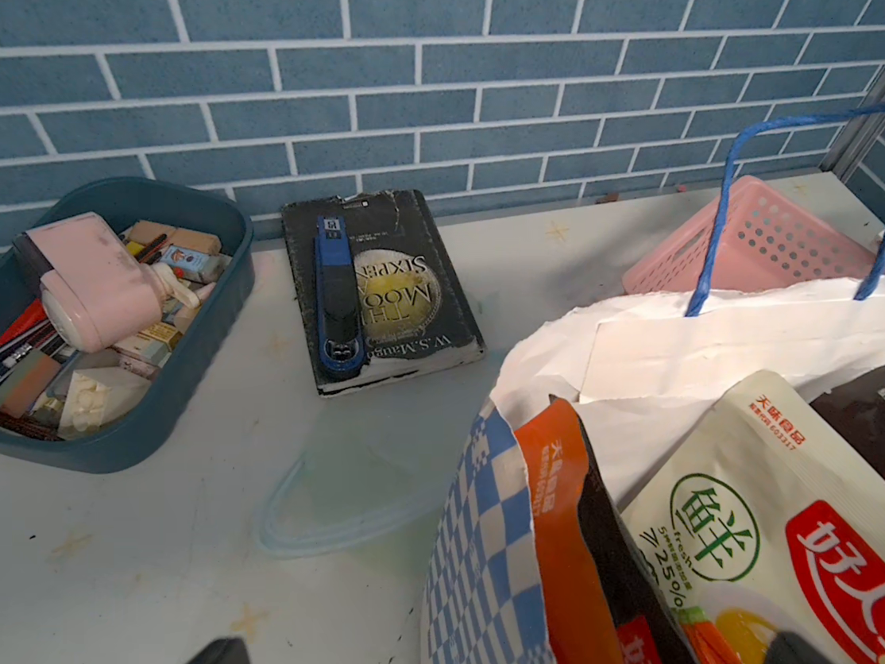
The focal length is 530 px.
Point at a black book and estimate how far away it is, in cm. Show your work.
Position in the image: (422, 335)
Edge pixels: (298, 301), (452, 267)
Size in pixels = √((452 − 298)² + (301 − 267)²) = 158 px
Real size ≈ 14.5 cm
Distance from the camera = focal length × real size / size in pixels = 530 × 14.5 / 158 = 48.6 cm
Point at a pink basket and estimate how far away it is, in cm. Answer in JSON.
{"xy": [782, 249], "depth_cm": 57.1}
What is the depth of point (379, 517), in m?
0.40
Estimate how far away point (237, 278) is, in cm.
45.4
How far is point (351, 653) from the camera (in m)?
0.35
